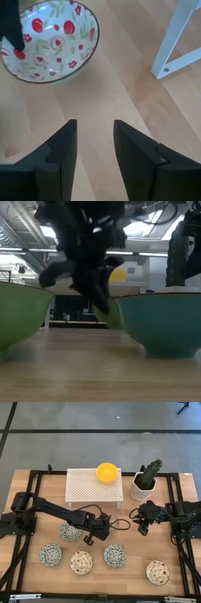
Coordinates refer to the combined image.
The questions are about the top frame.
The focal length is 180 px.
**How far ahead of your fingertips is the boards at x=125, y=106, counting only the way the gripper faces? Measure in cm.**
13.0 centimetres from the fingertips.

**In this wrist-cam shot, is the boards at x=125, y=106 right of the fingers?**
yes

